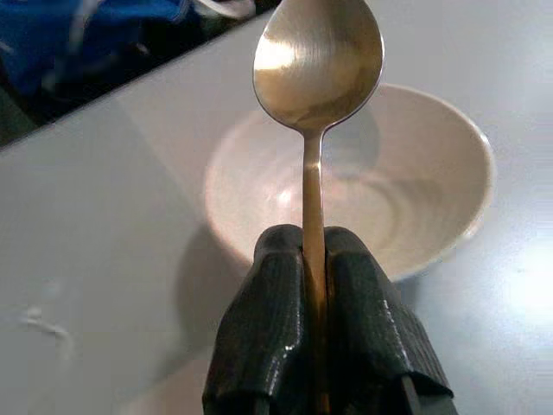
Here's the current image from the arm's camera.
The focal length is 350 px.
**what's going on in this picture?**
a robot gripper with black fingers is holding up a gold-coloured spoon, with a pale bowl behind it on a light grey surface.

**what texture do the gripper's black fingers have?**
fine ridges, slightly shiny

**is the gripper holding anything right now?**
yes, it's gripping a metal spoon by the handle.

**How far off is the gold spoon near (318,63) from whoever took this picture? Tell me briefly.**
Approximately 125 mm.

